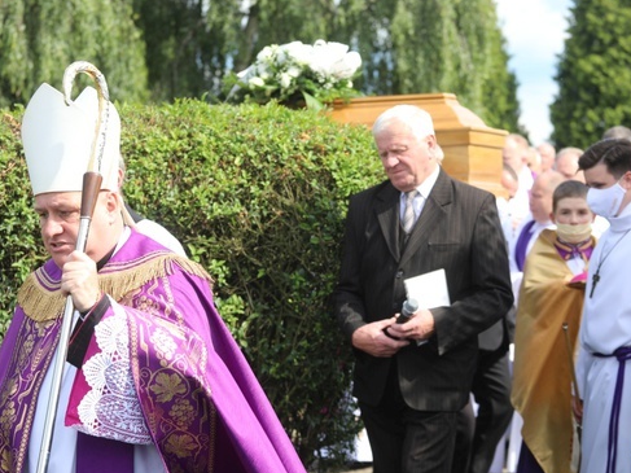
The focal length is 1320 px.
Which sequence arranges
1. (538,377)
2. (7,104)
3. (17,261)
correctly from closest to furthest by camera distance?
(17,261) → (538,377) → (7,104)

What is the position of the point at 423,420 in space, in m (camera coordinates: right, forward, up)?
(0.48, 5.90, -0.82)

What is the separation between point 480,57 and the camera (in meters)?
23.9

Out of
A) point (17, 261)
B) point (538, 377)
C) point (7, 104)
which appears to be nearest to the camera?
point (17, 261)

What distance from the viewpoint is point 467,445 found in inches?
275

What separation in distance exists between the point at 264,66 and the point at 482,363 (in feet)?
7.08

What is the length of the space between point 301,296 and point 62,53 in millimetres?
13070

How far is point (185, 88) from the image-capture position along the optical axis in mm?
22941

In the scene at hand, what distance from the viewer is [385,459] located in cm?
607

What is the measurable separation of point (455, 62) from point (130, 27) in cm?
622

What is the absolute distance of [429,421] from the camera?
5901 millimetres

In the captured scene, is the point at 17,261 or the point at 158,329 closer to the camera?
the point at 158,329

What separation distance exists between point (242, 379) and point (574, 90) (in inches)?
1748

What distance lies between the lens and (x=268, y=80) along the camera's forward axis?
7319 mm

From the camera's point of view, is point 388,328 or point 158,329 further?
point 388,328

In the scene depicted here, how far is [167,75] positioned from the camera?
2309cm

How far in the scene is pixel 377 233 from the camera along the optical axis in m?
6.05

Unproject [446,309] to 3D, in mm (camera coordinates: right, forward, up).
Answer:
(584, 5900, -324)

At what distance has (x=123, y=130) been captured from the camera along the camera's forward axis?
19.2ft

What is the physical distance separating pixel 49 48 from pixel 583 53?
32.5 meters

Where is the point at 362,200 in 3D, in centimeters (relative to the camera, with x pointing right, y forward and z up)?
(22, 615, 17)

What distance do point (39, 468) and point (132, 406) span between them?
12.9 inches
